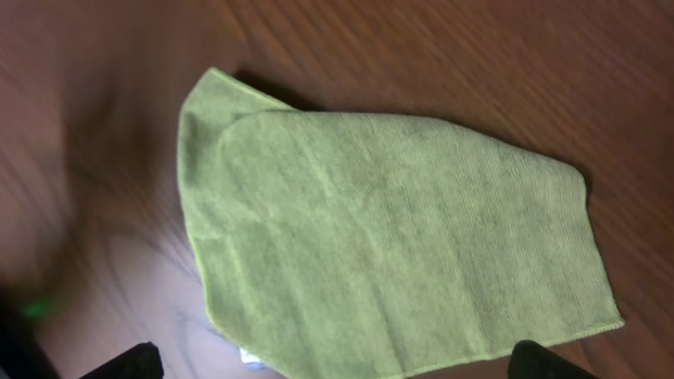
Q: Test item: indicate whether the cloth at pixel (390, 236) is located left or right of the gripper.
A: Right.
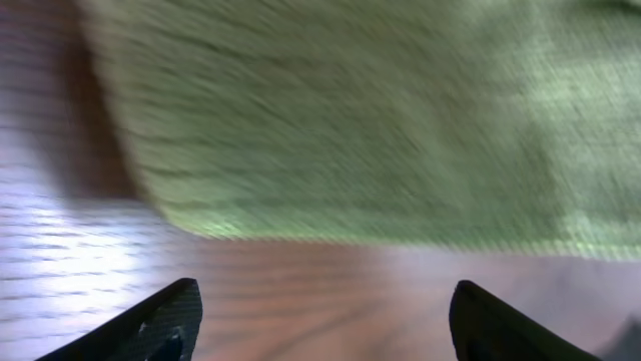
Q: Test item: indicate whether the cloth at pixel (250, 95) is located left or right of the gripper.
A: Left.
